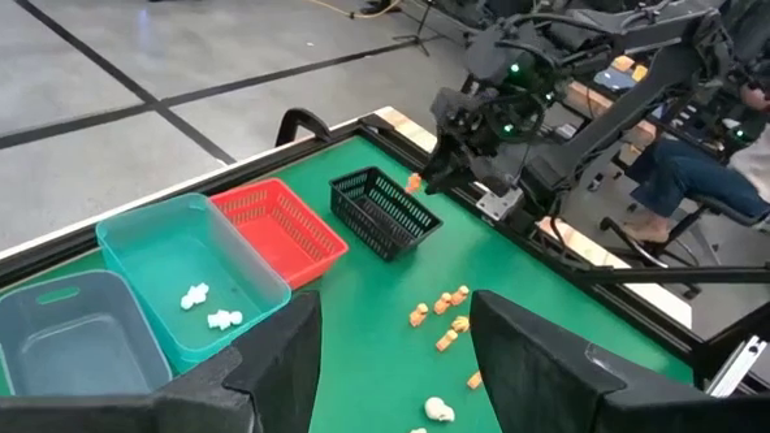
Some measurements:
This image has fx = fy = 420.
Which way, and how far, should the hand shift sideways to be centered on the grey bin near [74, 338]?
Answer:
28.2 cm to the left
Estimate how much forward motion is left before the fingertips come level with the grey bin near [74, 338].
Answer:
24.5 cm
